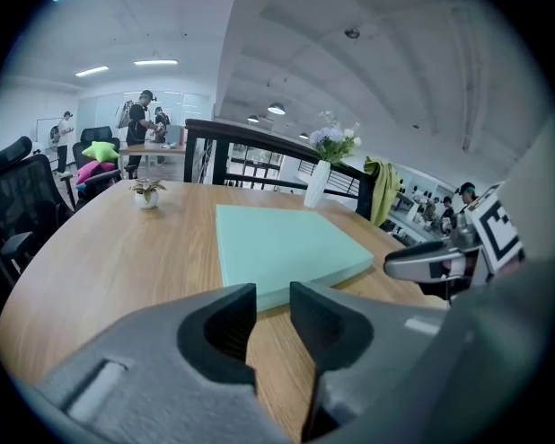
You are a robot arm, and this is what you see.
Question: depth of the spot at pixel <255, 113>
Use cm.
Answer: I'd say 544.4 cm.

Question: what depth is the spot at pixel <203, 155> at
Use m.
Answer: Somewhere near 1.428 m.

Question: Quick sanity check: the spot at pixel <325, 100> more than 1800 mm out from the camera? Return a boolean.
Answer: True

